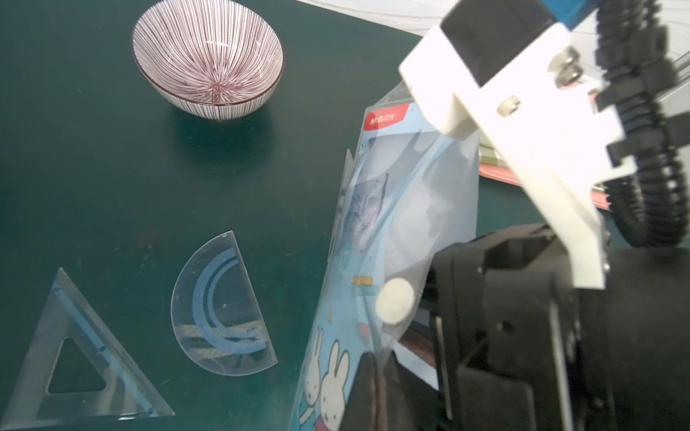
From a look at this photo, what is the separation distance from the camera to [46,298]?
0.226 metres

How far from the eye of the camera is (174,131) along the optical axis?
289mm

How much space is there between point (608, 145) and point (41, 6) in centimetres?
44.4

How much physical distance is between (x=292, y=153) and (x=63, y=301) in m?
0.194

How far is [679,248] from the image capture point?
69 millimetres

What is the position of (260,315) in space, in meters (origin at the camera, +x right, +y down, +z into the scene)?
(-0.064, 0.073, 0.252)

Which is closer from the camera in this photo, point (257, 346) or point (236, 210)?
point (257, 346)

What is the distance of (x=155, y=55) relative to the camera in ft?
0.873

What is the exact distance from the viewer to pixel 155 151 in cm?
27.8

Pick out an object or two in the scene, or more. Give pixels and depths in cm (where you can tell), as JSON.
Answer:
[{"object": "striped bowl", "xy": [207, 55], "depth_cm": 29.9}, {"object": "blue pouch", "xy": [368, 268]}, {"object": "protractor", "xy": [221, 311], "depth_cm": 24.7}]

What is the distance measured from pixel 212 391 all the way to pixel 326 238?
0.134m

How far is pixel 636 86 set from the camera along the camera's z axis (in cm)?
5.9

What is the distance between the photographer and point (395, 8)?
0.403 metres

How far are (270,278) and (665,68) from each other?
0.254 metres

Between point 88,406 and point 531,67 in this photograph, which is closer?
point 531,67

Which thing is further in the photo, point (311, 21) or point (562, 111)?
point (311, 21)

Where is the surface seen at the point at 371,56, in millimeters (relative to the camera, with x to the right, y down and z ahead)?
(35, -193, 386)

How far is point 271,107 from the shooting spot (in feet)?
1.056
